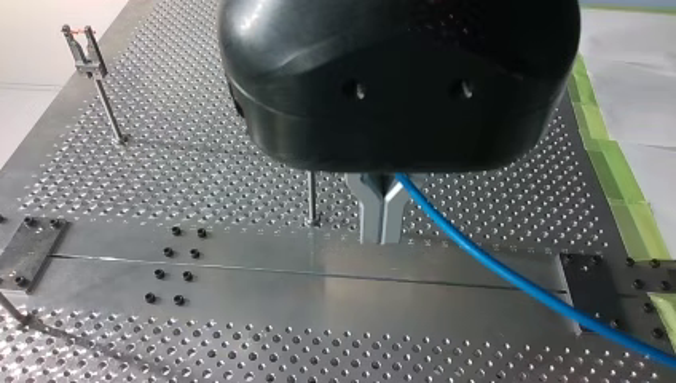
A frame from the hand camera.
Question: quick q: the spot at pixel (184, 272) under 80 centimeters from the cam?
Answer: Yes

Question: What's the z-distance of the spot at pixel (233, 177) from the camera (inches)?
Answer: 25.1 inches

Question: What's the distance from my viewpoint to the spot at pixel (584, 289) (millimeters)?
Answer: 531 millimeters

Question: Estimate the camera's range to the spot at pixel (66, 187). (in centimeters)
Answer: 61.6 centimeters

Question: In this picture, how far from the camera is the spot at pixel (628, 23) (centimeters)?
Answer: 95.8 centimeters

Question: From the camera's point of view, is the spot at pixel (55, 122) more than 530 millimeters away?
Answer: Yes

